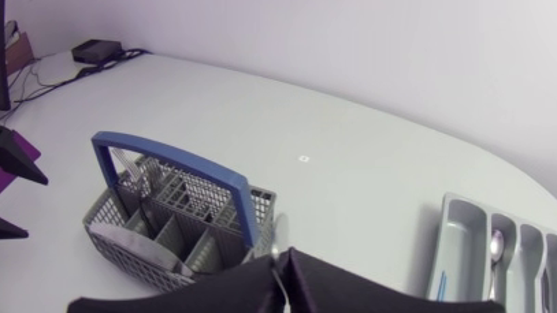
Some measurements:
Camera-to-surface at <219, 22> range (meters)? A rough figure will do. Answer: Approximately 0.85 m.
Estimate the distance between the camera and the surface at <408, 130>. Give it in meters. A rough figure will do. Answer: Approximately 0.70 m.
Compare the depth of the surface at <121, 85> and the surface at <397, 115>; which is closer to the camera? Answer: The surface at <397, 115>.
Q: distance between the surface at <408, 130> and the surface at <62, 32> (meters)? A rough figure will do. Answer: Approximately 1.71 m.
